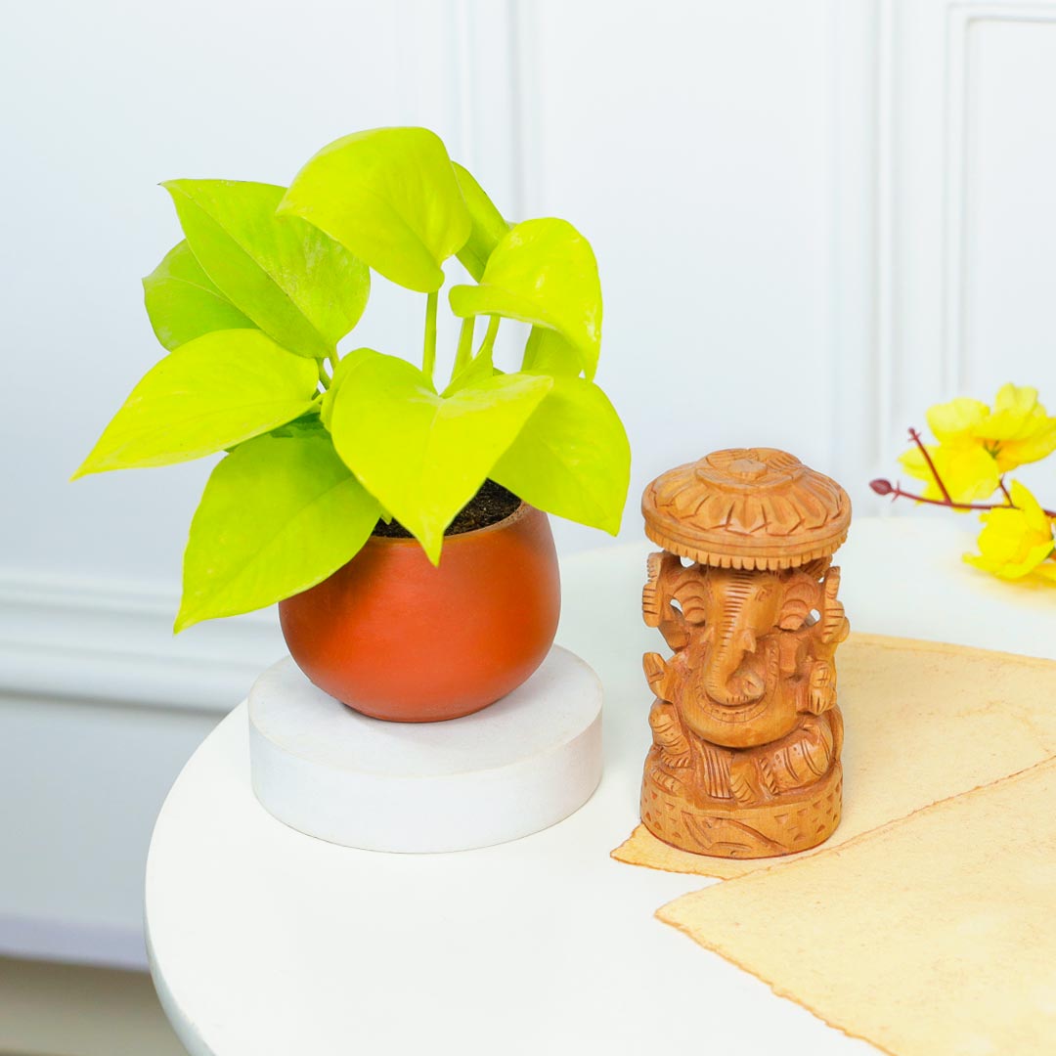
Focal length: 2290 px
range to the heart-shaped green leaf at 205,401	0.579 meters
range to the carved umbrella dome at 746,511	0.585 meters
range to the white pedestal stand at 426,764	0.617 meters
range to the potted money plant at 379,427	0.556 meters
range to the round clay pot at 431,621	0.610 meters
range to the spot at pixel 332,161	0.554 meters
